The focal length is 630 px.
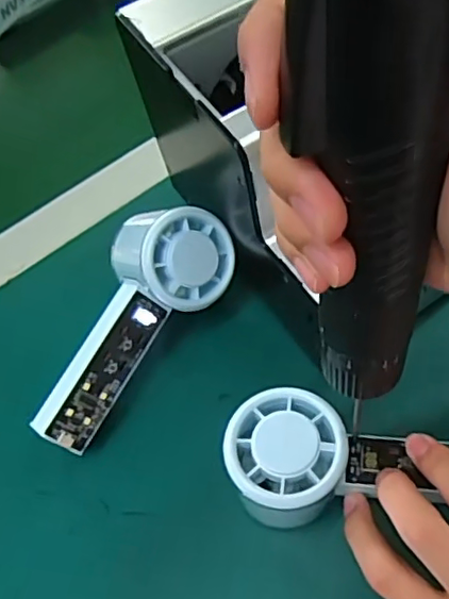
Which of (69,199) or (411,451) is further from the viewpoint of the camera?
(69,199)

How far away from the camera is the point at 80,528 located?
35.1cm

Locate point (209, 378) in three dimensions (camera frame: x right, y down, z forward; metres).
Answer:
(-0.007, 0.048, 0.384)

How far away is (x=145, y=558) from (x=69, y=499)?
0.181 feet

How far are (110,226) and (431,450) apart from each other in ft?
0.884

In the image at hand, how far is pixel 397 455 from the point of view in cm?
30.2

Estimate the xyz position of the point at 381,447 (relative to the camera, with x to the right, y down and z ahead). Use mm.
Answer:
(79, 74, 305)

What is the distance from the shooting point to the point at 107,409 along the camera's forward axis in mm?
362

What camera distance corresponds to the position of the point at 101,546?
0.344m

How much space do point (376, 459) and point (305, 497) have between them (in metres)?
0.042

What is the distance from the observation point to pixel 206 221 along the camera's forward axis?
0.366 m

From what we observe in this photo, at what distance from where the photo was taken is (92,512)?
1.160 feet

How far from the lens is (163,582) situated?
331 mm

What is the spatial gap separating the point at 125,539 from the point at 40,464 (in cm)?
6.8

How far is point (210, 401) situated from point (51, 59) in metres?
0.414

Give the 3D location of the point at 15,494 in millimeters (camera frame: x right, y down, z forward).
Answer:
(-115, 110, 366)

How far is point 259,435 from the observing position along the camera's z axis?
0.970 feet

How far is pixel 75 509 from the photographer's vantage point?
356mm
